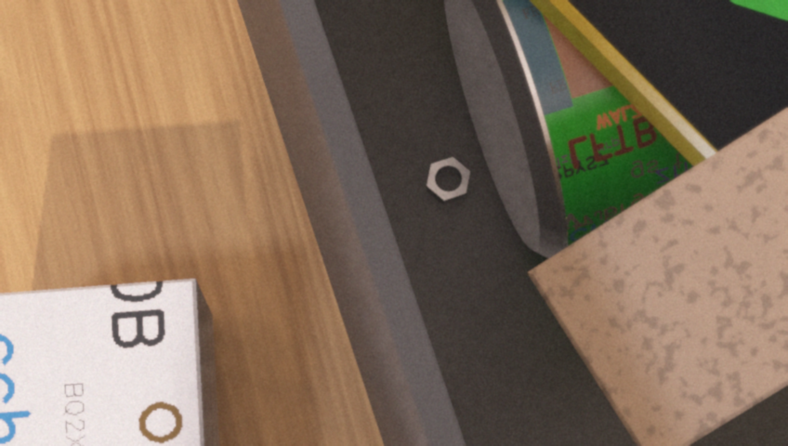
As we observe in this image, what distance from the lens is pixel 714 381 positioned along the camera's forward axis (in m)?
0.321

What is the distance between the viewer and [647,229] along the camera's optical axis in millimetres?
323

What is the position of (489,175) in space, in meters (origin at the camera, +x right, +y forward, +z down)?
(0.023, 0.453, -0.012)

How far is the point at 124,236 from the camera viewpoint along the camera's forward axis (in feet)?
1.483

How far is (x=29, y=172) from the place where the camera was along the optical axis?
456 mm

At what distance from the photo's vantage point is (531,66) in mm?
382

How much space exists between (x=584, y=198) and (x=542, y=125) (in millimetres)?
20

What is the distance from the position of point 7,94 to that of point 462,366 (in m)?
0.132

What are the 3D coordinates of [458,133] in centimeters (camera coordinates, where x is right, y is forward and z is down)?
(1.6, 45.5, -2.2)

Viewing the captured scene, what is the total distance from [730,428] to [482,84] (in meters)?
0.102

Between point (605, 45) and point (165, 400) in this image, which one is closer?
point (605, 45)

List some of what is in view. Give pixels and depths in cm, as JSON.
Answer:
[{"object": "nut", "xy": [448, 167], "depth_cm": 45.0}]

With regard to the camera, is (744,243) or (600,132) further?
(600,132)

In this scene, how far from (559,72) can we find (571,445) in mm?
100

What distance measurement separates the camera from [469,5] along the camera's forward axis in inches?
15.69

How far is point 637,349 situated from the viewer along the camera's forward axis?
1.062 feet

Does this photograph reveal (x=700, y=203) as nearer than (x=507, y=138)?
Yes

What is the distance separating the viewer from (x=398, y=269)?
0.275 meters
